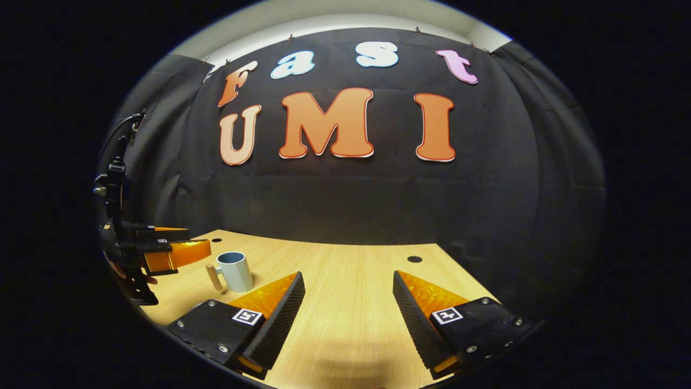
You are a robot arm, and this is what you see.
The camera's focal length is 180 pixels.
The distance from the camera to pixel (273, 74) minus the distance to pixel (378, 293) comes out to 18 cm.
For pixel (276, 294) versus the cup at (235, 271), closer to the camera is pixel (276, 294).
Pixel (281, 99) appears at a camera distance of 57 cm.
The camera depth at pixel (318, 282) is 42 cm.
The depth of pixel (410, 273) is 46 cm.
Pixel (377, 178) sits 61 cm from the camera.
The 3D distance between the cup at (235, 271) and pixel (276, 294) comes to 31 cm.
